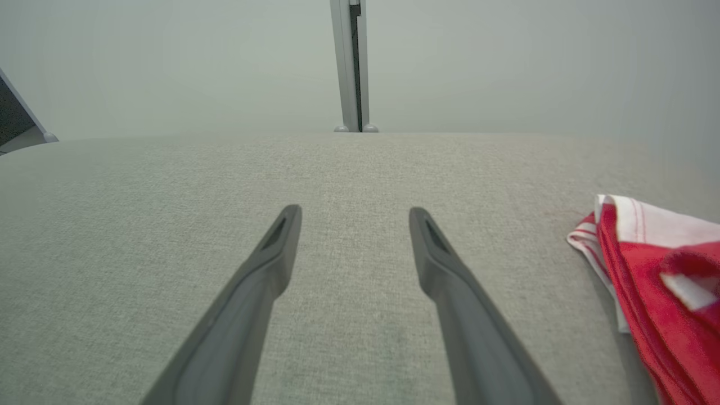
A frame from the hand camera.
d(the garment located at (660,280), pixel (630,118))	24.7 inches
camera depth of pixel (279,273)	3.2 inches
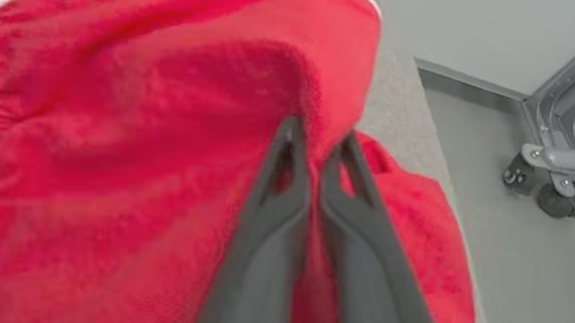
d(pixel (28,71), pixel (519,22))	32.5 inches
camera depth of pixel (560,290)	30.7 inches
